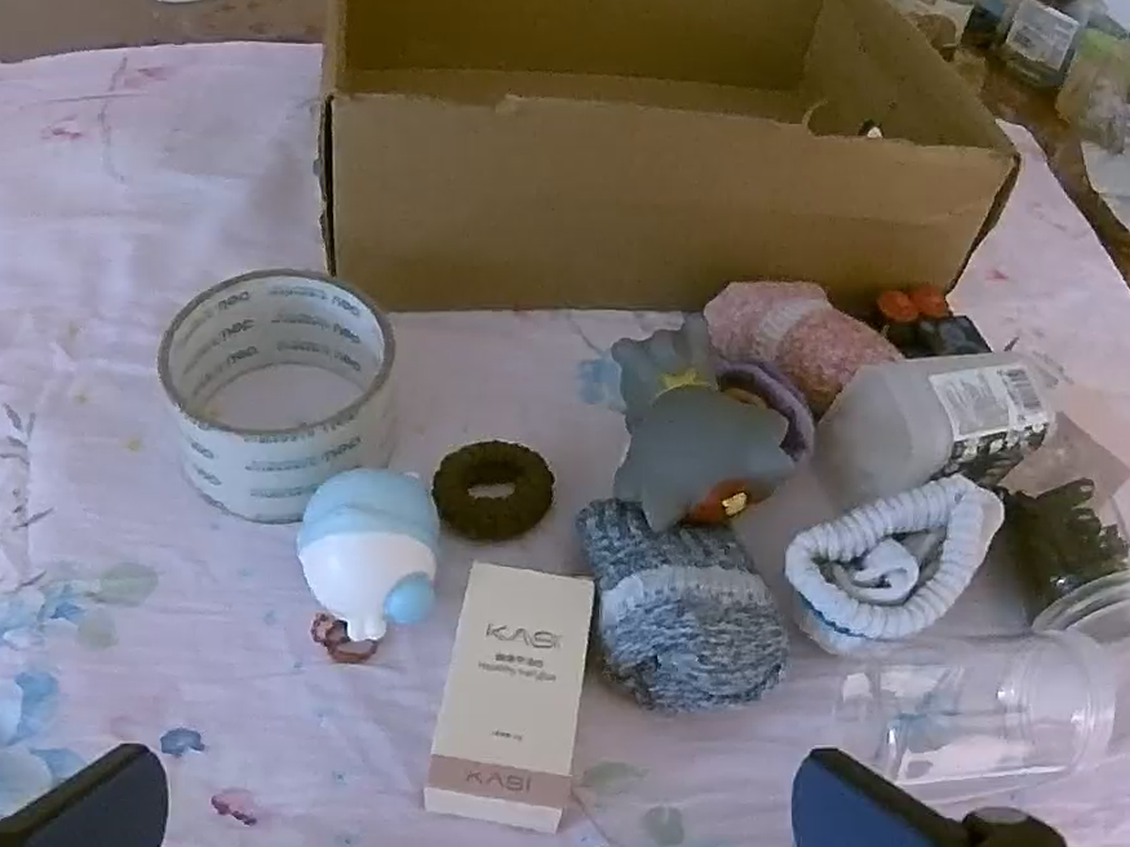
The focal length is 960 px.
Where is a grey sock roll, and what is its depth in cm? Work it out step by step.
Position in the image: (688, 624)
Endpoints: (673, 528), (706, 708)
Size in the image = sqrt((706 - 673)^2 + (708 - 528)^2) = 183 px
Real size ≈ 5.7 cm
Depth = focal length * real size / size in the image = 960 * 5.7 / 183 = 29.9 cm
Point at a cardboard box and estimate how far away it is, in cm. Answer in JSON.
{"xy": [603, 110], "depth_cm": 31.6}
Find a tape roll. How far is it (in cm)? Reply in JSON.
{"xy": [266, 320], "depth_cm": 35.7}
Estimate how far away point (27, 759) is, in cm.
27.3
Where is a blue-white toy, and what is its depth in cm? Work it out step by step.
Position in the image: (366, 536)
Endpoints: (361, 641), (372, 470)
Size in the image = sqrt((372 - 361)^2 + (641 - 470)^2) = 171 px
Real size ≈ 5.3 cm
Depth = focal length * real size / size in the image = 960 * 5.3 / 171 = 29.8 cm
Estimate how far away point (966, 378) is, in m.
0.318
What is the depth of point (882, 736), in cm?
29.3
